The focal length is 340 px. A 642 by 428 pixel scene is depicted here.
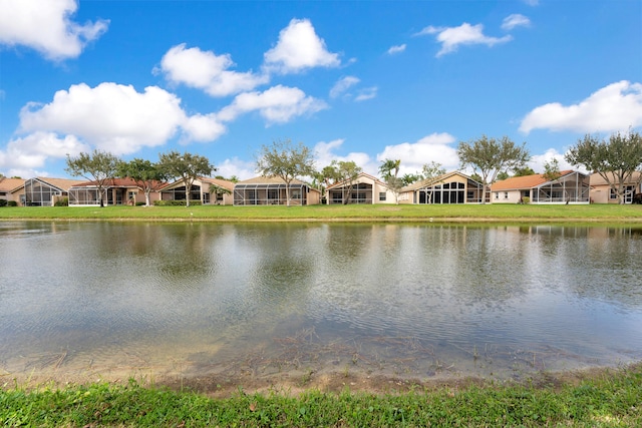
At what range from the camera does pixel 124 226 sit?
101ft

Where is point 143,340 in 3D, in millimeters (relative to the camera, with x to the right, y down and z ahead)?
(-3196, 2282, 6109)

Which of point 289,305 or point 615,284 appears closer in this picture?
point 289,305

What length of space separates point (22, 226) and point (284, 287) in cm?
3467

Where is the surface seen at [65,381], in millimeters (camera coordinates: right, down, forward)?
(-3513, 2305, 4656)

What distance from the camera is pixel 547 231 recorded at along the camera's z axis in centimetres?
2461

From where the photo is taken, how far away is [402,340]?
5.97 m

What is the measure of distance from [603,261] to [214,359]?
48.7 feet

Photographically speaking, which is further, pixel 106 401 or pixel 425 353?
pixel 425 353

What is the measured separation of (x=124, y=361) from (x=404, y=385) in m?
4.27

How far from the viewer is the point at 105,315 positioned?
7.44 meters

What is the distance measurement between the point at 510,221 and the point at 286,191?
101ft

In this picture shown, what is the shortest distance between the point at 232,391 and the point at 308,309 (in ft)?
11.7

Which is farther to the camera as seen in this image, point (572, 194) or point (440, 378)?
point (572, 194)

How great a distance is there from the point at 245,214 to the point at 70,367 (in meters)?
33.1

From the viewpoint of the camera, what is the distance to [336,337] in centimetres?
616

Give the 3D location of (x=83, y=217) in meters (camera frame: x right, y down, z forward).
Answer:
(-27.45, 0.35, 39.16)

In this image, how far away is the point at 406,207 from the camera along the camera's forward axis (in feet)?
133

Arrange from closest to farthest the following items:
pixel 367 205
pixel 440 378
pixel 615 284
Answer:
1. pixel 440 378
2. pixel 615 284
3. pixel 367 205

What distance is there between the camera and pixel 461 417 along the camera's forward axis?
3439 mm

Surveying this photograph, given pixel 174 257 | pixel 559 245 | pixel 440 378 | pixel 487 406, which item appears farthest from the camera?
pixel 559 245

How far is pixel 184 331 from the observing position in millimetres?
6535

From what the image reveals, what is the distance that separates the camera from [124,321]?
707cm
